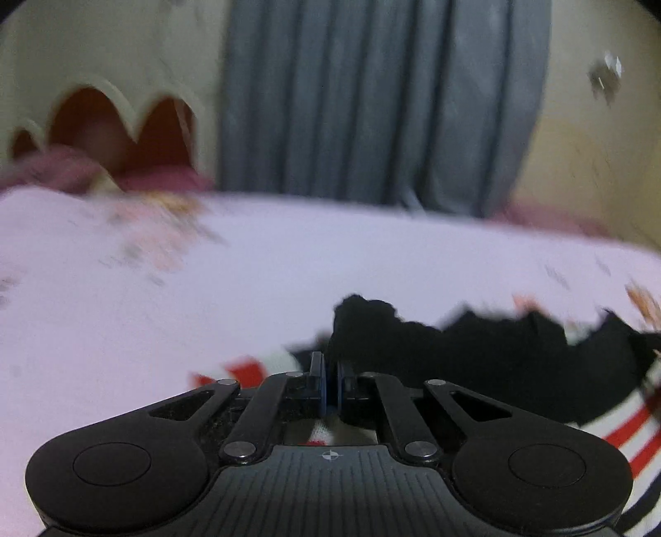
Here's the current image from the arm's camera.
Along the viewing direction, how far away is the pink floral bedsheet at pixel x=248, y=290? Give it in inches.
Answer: About 9.9 inches.
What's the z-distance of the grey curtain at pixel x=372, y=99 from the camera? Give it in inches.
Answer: About 47.7 inches.
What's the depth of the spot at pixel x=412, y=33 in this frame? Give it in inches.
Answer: About 39.7 inches.
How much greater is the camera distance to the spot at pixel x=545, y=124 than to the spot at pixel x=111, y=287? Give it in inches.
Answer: About 40.3 inches.
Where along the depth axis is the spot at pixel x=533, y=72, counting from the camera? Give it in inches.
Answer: About 40.2 inches.
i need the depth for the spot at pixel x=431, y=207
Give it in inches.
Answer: About 57.0 inches.
